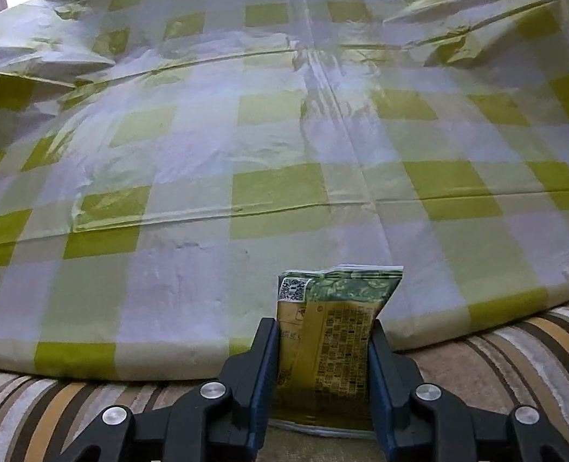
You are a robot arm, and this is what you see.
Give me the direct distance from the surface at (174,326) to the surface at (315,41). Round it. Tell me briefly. Around 35 cm, point to point.
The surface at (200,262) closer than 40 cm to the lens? yes
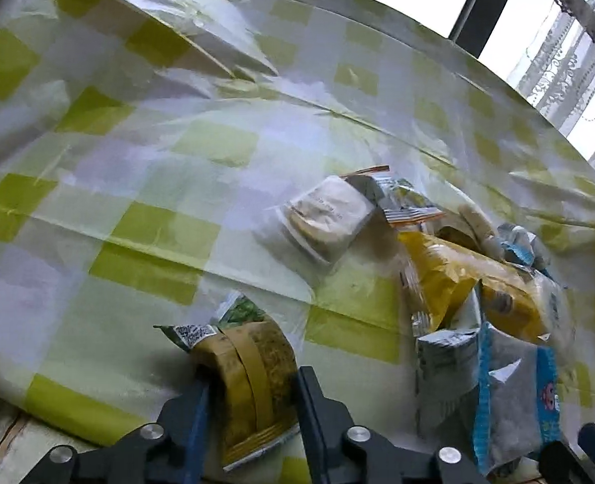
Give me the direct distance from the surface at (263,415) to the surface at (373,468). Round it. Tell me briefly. Around 5 cm, point to point.
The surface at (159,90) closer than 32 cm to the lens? yes
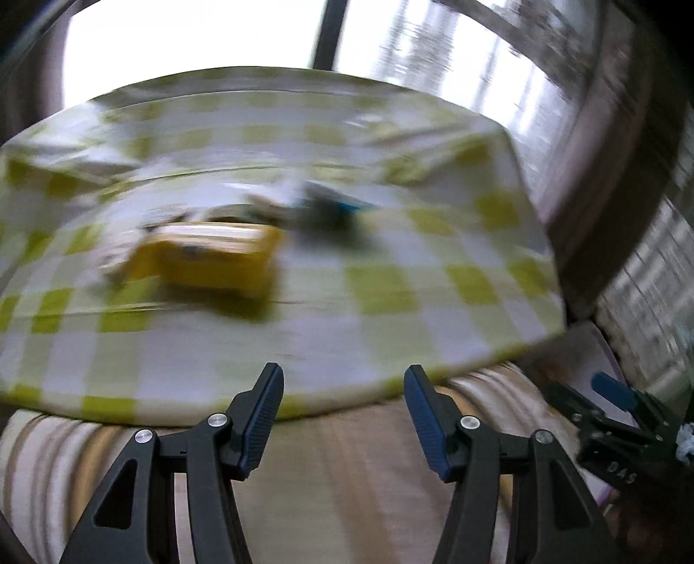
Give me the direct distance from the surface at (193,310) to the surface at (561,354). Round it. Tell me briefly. Around 55 cm, point to point.
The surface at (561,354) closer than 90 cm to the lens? yes
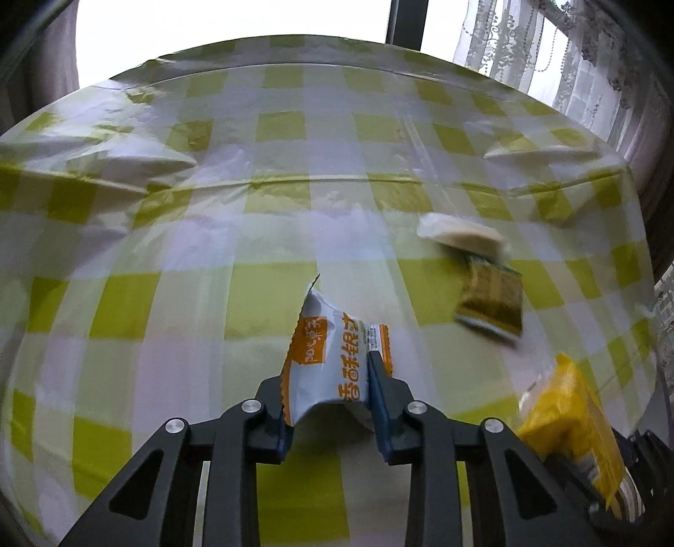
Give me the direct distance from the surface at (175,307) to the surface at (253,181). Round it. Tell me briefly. Around 14 cm, point to point.
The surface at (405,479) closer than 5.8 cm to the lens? no
